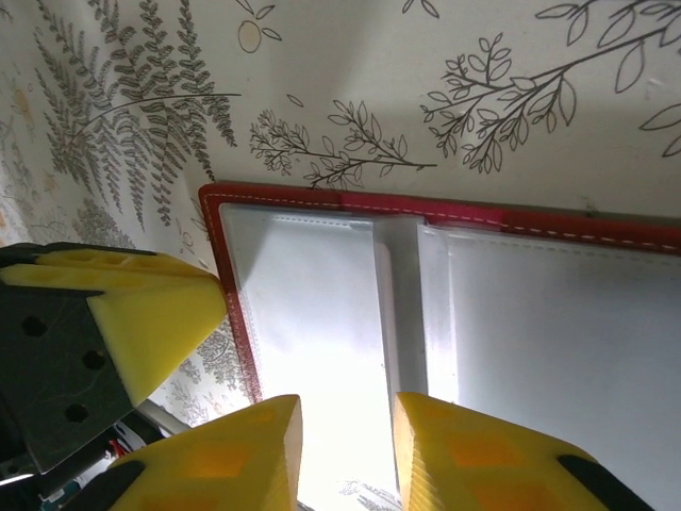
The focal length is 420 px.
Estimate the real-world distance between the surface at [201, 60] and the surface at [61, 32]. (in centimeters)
around 8.8 centimeters
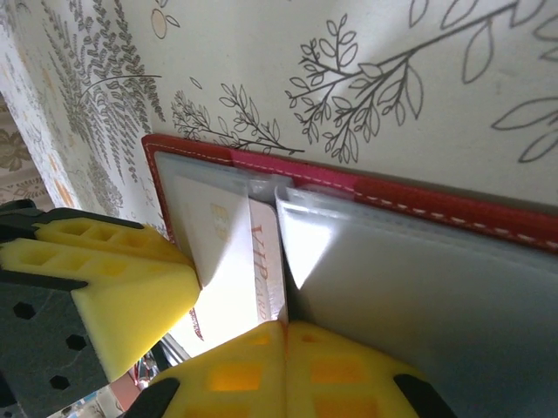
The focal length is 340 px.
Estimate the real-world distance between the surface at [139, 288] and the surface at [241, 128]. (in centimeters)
around 6.5 centimeters
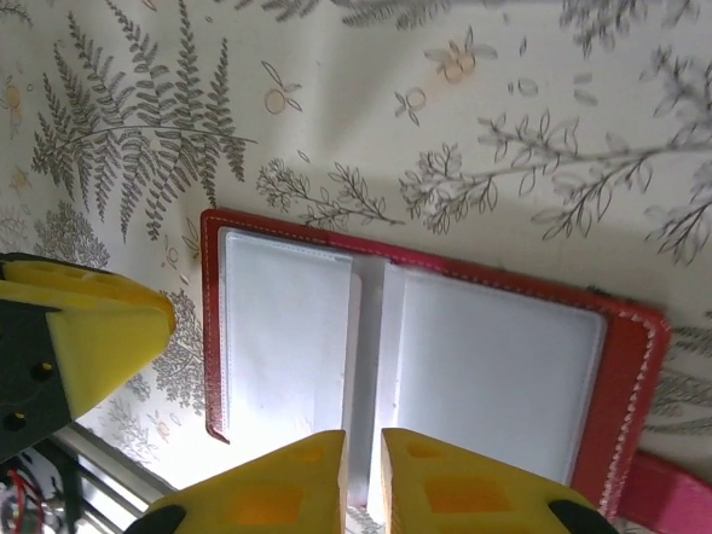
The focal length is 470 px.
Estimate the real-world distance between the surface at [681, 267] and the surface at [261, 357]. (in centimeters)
around 13.7 centimeters
